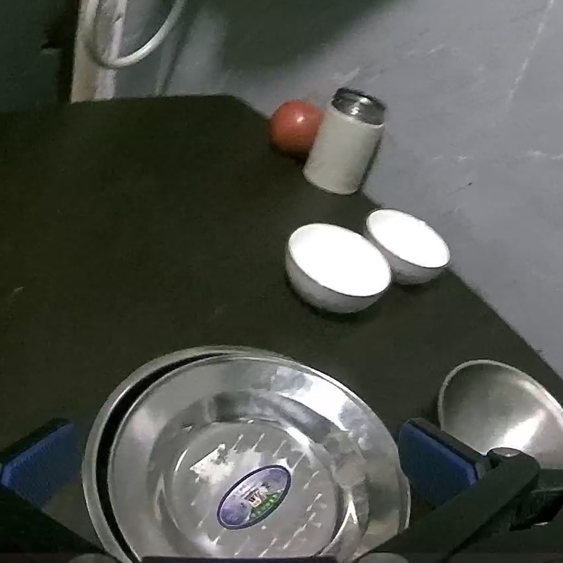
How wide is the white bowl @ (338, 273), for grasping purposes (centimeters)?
8.4 centimetres.

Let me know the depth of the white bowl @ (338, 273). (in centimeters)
38.0 centimetres.

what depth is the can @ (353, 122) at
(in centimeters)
48.3 centimetres.

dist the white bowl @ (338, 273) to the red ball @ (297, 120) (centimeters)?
24.3 centimetres.

